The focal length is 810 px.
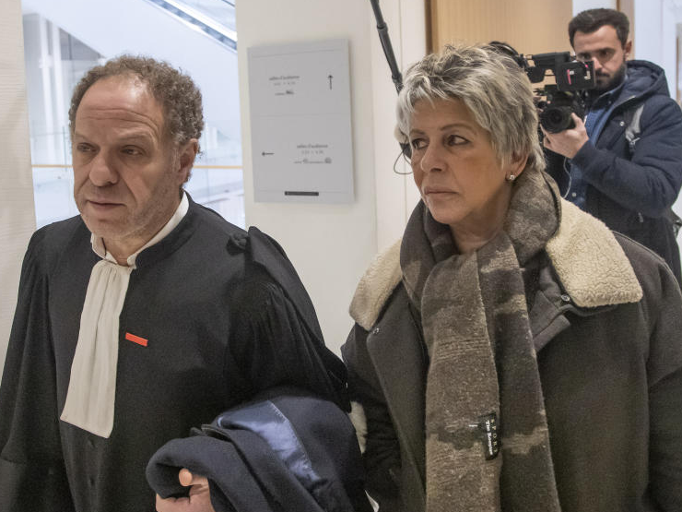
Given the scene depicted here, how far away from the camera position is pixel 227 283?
4.88 feet

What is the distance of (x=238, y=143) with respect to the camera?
24.3 ft

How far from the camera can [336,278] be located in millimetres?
3373

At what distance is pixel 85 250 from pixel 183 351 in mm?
349

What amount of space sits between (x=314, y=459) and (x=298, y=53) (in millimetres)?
2299

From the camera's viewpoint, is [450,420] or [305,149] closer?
[450,420]

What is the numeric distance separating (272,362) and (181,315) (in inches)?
7.4

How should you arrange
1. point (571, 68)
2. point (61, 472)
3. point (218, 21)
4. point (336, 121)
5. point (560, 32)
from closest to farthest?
1. point (61, 472)
2. point (571, 68)
3. point (336, 121)
4. point (560, 32)
5. point (218, 21)

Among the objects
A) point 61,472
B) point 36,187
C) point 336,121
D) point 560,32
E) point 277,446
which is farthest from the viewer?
point 36,187

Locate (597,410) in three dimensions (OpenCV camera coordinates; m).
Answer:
(0.42, 0.25, 1.33)

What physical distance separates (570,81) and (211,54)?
24.3ft

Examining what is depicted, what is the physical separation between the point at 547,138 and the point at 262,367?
4.87 ft

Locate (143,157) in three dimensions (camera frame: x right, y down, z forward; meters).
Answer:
(-0.36, -0.18, 1.46)

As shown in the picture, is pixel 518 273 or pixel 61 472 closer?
pixel 518 273

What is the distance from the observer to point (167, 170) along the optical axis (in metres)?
1.50

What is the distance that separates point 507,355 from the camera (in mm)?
1318

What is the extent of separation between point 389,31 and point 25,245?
70.5 inches

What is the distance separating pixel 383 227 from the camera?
3.30 meters

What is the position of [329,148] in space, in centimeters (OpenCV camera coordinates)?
(-5, -44, 329)

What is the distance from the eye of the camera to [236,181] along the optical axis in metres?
8.42

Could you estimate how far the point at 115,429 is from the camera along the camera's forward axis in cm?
149

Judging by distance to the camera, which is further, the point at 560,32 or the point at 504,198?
the point at 560,32

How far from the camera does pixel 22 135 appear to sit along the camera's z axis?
2.11 meters
